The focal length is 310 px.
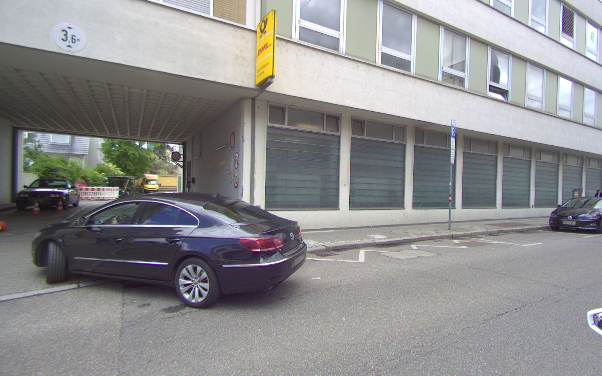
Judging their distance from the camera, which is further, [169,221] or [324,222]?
[324,222]

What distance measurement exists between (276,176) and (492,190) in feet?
40.8

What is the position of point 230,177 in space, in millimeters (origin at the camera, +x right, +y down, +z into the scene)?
(-2458, -428, 10435)

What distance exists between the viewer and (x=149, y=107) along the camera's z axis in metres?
11.7

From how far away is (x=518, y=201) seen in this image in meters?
17.6

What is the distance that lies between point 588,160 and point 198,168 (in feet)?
87.0

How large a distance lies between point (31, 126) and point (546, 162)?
96.9ft

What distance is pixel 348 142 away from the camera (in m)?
11.5

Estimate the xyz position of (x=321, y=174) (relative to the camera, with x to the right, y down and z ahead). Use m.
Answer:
(0.65, -0.53, 11.09)

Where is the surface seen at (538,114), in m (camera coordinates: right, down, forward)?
(12.62, -3.93, 16.57)

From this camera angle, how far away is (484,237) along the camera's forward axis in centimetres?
1027

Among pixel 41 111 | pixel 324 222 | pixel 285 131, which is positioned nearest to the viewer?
pixel 285 131

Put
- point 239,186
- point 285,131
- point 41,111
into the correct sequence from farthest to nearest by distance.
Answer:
point 41,111 > point 285,131 > point 239,186

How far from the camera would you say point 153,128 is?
1626 cm

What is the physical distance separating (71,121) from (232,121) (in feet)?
31.5

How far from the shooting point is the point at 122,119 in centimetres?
1411

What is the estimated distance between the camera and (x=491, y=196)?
53.7ft

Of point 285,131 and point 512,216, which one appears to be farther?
point 512,216

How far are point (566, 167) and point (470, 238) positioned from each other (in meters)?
16.2

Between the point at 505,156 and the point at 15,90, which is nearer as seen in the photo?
the point at 15,90

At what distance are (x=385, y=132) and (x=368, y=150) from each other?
283cm

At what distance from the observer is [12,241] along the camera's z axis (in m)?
6.83

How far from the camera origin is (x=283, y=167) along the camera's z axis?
34.0ft
